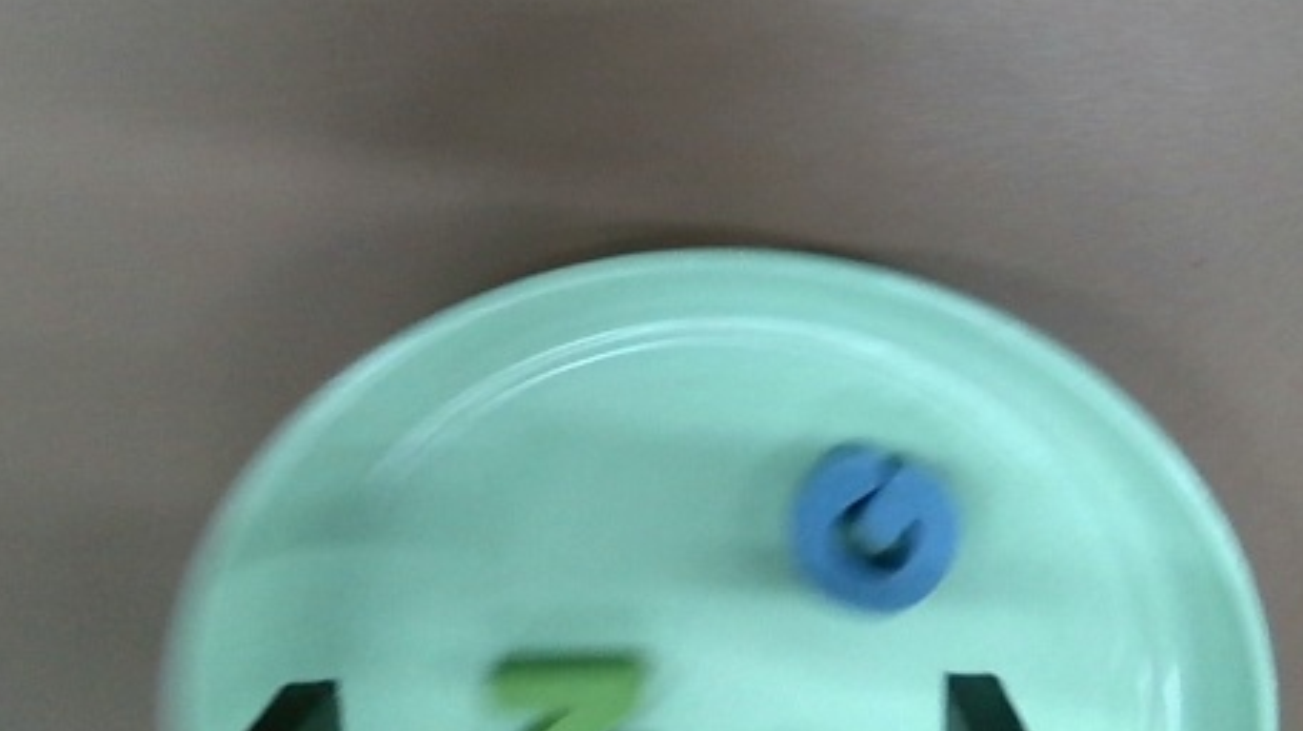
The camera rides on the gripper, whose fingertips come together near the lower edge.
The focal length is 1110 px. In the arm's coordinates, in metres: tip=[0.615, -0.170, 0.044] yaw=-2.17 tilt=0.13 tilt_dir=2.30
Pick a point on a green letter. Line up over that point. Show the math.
Green letter: at (584, 695)
Spot straight below the gripper: (664, 551)
Error right in the picture ≈ -0.016 m
Error up in the picture ≈ -0.028 m
Picture right, in the arm's axes = (cos(yaw), sin(yaw)) = (cos(-2.17), sin(-2.17)) = (-0.564, -0.826)
Picture up, in the arm's axes = (-sin(yaw), cos(yaw)) = (0.826, -0.564)
Move = error right × picture right + error up × picture up = -0.016 × (-0.564, -0.826) + (-0.028) × (0.826, -0.564) = (-0.014, 0.029) m
Target = tip + move = (0.615, -0.170) + (-0.014, 0.029) = (0.601, -0.141) m
Length of the move = √((-0.014)² + 0.029²) = 0.032 m
Lined up already (within 0.02 m)? 0.032 ≥ 0.02, so no
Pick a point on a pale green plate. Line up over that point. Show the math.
Pale green plate: at (558, 469)
Spot straight below the gripper: (664, 551)
Error right in the picture ≈ -0.019 m
Error up in the picture ≈ 0.017 m
Picture right, in the arm's axes = (cos(yaw), sin(yaw)) = (cos(-2.17), sin(-2.17)) = (-0.564, -0.826)
Picture up, in the arm's axes = (-sin(yaw), cos(yaw)) = (0.826, -0.564)
Move = error right × picture right + error up × picture up = -0.019 × (-0.564, -0.826) + 0.017 × (0.826, -0.564) = (0.025, 0.006) m
Target = tip + move = (0.615, -0.170) + (0.025, 0.006) = (0.640, -0.164) m
Length of the move = √(0.025² + 0.006²) = 0.026 m
Lined up already (within 0.02 m)? 0.026 ≥ 0.02, so no
